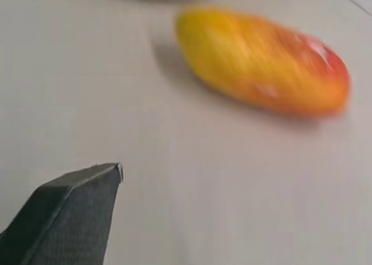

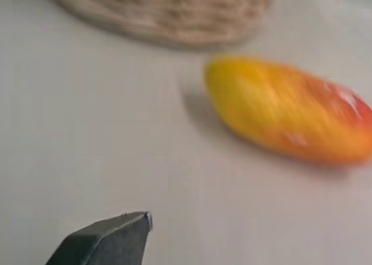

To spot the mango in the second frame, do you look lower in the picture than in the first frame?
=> yes
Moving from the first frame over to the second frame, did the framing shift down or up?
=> up
